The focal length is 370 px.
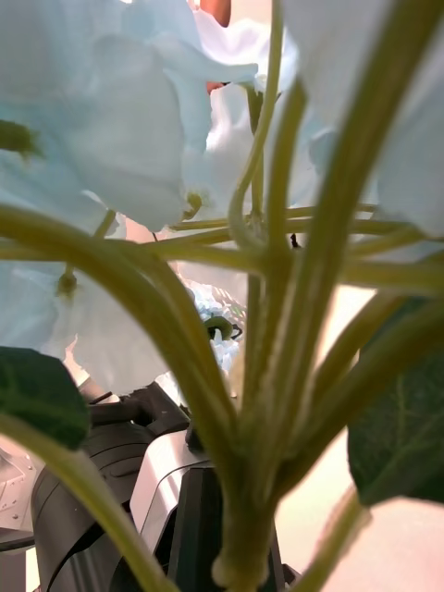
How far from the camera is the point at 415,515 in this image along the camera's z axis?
0.33 meters

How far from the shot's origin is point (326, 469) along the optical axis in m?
0.40

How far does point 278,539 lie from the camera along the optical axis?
14.93 inches

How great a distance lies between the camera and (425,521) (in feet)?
1.04

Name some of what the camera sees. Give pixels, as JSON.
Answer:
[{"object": "blue hydrangea stem", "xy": [244, 518]}]

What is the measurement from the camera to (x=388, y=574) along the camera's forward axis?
0.31 m
